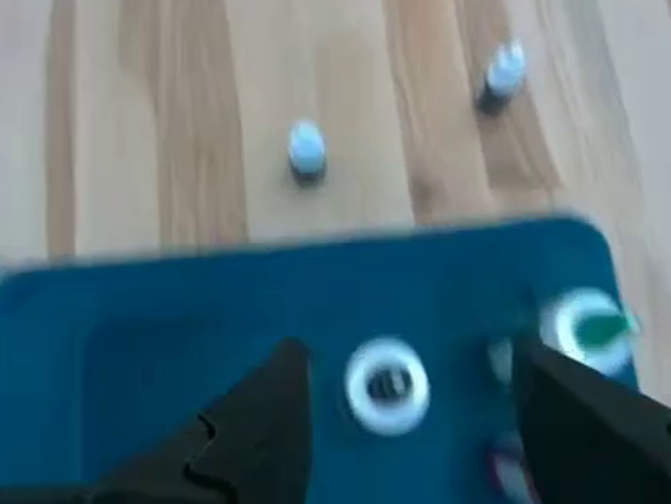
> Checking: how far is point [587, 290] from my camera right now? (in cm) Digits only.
25.3
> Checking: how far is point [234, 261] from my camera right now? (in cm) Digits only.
25.3
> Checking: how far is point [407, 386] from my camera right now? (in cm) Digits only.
19.1
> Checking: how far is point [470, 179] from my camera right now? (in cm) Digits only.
31.7
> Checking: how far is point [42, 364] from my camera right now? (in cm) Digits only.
25.9
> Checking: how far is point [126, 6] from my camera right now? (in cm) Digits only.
34.3
